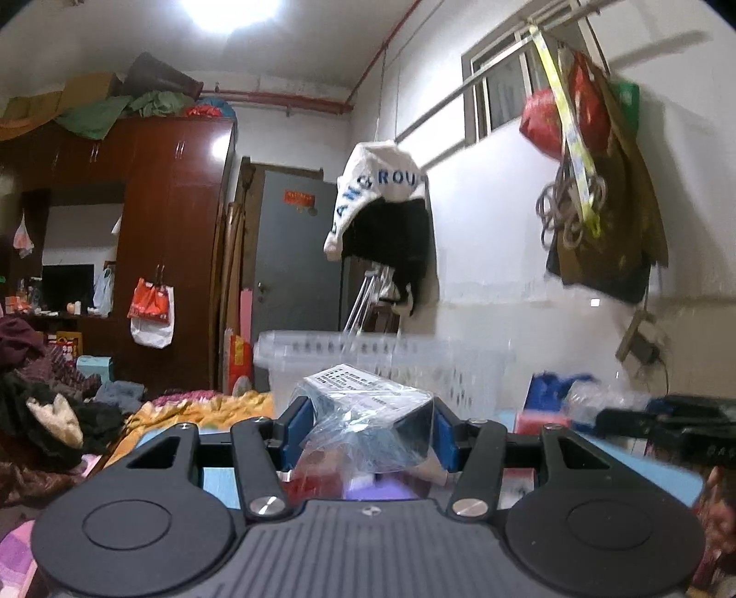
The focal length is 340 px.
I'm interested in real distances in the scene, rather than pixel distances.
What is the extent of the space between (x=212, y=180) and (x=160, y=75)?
4.060 feet

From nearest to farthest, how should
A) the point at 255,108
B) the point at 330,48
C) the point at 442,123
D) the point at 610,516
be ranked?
1. the point at 610,516
2. the point at 442,123
3. the point at 330,48
4. the point at 255,108

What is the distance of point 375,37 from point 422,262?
2078 millimetres

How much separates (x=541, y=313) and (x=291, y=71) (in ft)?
10.28

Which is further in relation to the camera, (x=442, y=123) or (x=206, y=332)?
(x=206, y=332)

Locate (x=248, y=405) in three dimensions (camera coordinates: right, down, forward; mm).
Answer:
(-458, 300, 1236)

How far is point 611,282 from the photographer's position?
0.56 metres

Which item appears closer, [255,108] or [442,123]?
[442,123]

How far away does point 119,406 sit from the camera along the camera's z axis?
41.72 inches

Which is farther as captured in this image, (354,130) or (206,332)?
(354,130)

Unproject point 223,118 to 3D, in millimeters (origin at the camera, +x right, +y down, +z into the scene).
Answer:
(-1135, -1645, 2161)

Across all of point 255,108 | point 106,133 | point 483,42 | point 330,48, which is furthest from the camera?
point 255,108

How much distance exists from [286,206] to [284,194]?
11.4 centimetres

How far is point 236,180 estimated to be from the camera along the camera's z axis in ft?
8.98

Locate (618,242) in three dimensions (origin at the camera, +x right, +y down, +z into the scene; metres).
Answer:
(0.475, -0.162, 0.511)

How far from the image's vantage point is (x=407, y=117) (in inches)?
71.99

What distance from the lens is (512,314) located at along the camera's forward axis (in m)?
1.07

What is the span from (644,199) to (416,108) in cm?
164.7

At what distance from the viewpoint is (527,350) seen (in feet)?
3.29

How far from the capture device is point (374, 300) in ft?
6.22

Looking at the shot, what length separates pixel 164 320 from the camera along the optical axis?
209.7cm

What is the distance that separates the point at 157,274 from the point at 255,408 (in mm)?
1577

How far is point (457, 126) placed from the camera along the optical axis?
4.441 ft
